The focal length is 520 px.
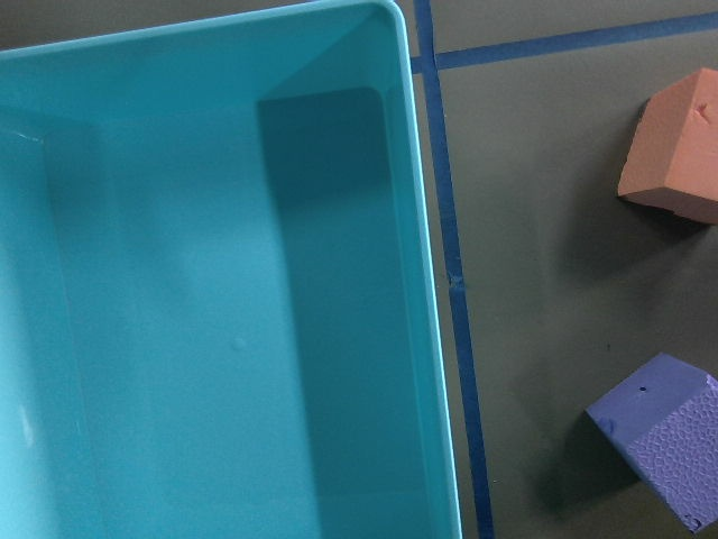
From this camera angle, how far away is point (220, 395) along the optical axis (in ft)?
1.118

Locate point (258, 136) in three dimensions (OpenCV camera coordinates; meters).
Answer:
(-0.063, -0.085, 0.326)

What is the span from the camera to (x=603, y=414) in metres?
0.317

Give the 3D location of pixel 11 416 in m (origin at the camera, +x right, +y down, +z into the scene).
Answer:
(-0.198, 0.082, 0.296)

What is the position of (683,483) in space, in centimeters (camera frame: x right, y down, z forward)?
(17.2, 11.2, 27.6)

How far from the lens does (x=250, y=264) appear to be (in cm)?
33.3

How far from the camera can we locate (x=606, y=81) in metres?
0.313

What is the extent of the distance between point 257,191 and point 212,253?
1.93 inches

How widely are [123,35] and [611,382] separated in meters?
0.328

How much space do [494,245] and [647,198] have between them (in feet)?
0.292

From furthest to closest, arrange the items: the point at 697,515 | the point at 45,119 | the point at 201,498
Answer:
the point at 201,498 → the point at 45,119 → the point at 697,515

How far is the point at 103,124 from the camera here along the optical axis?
12.99 inches

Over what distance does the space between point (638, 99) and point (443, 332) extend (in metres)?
0.183

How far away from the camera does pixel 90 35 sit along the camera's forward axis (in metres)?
0.329

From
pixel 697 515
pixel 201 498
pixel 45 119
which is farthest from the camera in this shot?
pixel 201 498

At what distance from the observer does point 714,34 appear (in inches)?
12.09

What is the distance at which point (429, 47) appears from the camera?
0.317 meters

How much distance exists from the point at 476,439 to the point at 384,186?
0.172 metres

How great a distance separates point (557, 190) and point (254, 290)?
0.652ft

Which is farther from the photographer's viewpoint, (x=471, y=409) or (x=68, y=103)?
(x=471, y=409)

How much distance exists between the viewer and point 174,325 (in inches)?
13.33

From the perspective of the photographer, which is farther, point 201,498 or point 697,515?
point 201,498
